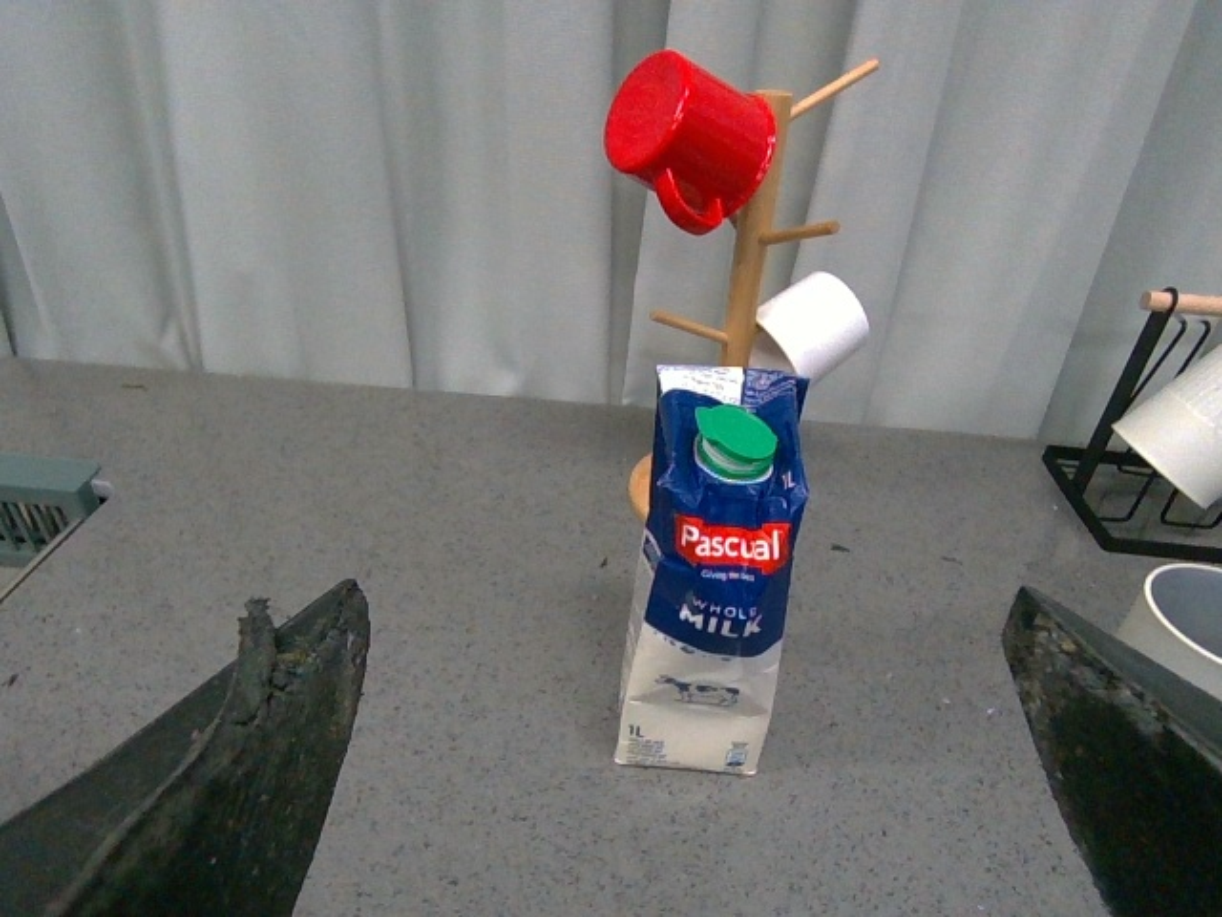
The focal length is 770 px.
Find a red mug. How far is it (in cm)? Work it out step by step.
Location: (690, 134)
Edge pixels: (611, 103), (759, 183)
Span in pixels = √((759 - 611)² + (183 - 103)²) = 168 px
True span ≈ 9.4 cm
Distance = focal length × true span / span in pixels = 770 × 9.4 / 168 = 43.1 cm
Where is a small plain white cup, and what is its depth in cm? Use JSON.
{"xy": [1190, 650], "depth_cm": 35.5}
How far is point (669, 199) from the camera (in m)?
0.411
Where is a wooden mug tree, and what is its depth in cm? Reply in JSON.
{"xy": [757, 237], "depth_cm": 47.2}
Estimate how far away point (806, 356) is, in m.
0.508
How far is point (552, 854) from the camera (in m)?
0.355
